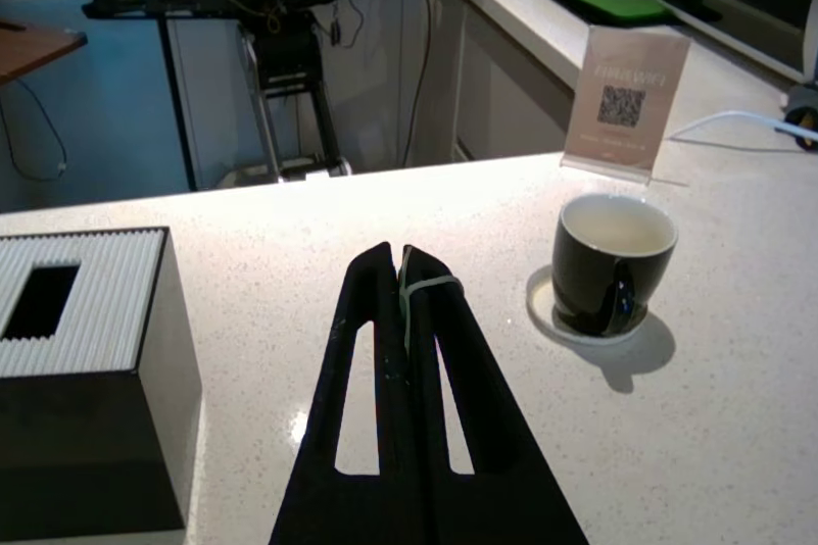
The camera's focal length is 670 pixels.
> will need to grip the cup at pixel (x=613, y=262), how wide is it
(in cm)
8.2 centimeters
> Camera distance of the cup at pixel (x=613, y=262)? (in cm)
49.7 centimeters
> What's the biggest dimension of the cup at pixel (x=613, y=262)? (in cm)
11.8 centimeters
